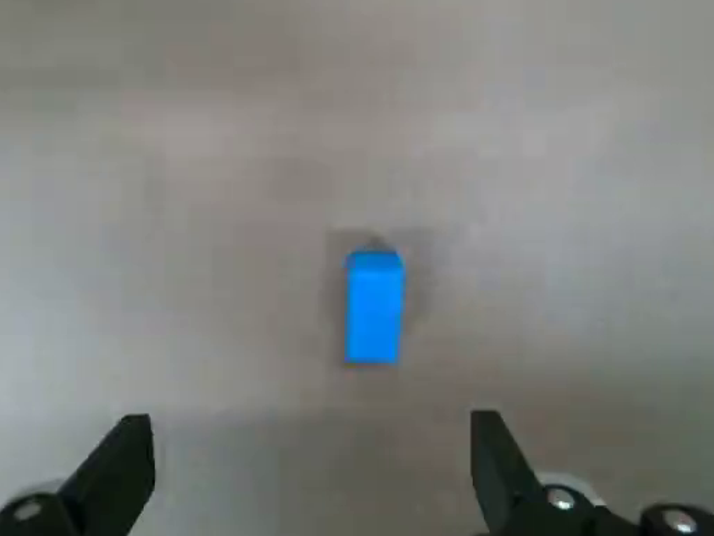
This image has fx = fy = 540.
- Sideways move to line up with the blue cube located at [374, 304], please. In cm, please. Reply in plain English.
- Lining my fingers up with the blue cube located at [374, 304] takes a sideways move of 1.9 cm right.
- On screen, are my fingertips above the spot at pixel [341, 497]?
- Yes.
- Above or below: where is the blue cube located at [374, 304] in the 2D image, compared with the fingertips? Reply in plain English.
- The blue cube located at [374, 304] appears above the fingertips in the 2D image.
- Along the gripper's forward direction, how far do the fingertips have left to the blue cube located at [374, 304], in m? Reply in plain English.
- Only counting the approach direction, the blue cube located at [374, 304] is forward of the fingertip plane by 0.055 m.
